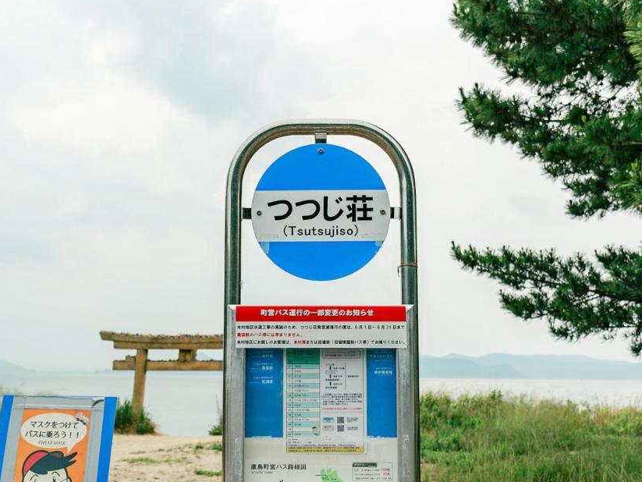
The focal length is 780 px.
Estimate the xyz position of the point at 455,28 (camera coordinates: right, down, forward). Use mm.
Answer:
(1289, -2039, 7597)

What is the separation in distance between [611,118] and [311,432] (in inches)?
201

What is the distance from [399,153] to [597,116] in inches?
195

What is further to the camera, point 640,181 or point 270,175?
point 640,181

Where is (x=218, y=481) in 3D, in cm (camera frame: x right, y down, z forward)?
(-110, 258, 817)

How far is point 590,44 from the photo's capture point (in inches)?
291

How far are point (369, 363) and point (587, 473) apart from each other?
494 cm

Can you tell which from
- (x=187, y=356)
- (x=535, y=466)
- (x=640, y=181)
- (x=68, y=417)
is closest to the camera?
(x=68, y=417)

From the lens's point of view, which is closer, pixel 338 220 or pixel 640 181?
pixel 338 220

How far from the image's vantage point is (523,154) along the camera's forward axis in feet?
25.4

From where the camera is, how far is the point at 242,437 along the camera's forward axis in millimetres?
2592

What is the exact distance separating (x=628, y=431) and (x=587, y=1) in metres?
6.12

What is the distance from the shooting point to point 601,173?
746 cm

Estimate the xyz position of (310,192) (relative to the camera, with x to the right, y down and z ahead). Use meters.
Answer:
(-0.04, -0.18, 2.84)

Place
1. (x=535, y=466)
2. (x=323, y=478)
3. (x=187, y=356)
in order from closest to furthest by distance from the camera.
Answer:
1. (x=323, y=478)
2. (x=535, y=466)
3. (x=187, y=356)

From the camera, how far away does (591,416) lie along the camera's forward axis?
11313 mm

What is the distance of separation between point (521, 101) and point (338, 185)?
17.4 ft

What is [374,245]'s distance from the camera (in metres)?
2.81

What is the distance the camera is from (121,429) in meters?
12.4

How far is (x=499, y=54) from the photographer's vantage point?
7599mm

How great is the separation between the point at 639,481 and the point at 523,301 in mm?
1893

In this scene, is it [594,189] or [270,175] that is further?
[594,189]

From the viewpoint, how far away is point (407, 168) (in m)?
2.79
